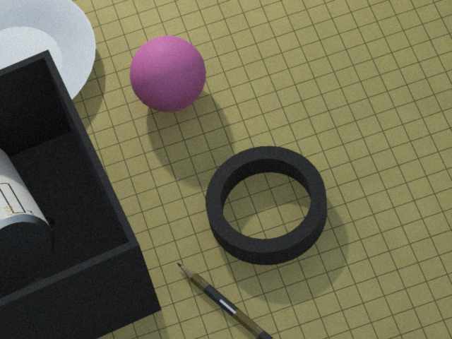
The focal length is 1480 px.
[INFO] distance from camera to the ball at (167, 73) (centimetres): 126
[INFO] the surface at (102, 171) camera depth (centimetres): 115
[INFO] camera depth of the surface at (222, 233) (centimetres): 122
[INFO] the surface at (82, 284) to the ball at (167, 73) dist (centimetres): 22
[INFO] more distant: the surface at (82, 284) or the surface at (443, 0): surface at (443, 0)
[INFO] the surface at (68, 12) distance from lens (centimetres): 136
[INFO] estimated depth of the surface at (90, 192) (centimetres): 128
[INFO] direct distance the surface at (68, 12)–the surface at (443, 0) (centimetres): 34
